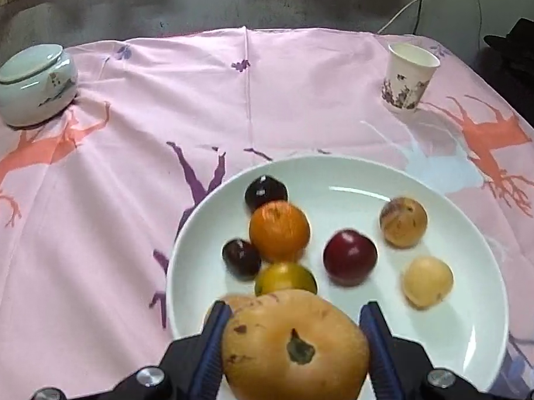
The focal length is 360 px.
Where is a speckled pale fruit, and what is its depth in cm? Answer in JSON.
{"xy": [426, 278], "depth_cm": 24.7}
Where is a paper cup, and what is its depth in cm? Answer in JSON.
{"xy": [410, 72], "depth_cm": 41.0}
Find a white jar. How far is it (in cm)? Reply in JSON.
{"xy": [36, 82], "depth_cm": 35.8}
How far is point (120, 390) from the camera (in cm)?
7.0
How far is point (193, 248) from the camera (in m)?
0.257
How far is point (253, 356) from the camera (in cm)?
9.4
